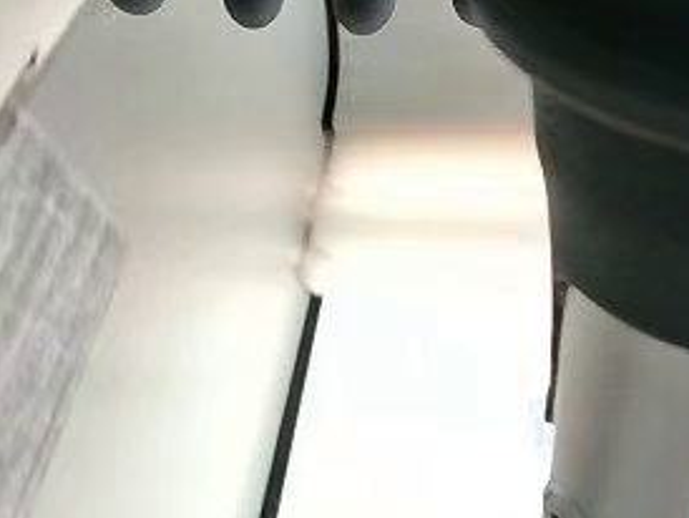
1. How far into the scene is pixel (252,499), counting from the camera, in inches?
82.4 in from the camera.
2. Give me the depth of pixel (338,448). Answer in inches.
I'd estimate 87.1 in.
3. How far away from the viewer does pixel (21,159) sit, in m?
It's roughly 1.086 m from the lens.
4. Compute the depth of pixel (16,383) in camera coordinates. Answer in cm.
Around 111.9 cm.
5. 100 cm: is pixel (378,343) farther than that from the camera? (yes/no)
yes
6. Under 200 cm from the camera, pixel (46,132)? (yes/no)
yes
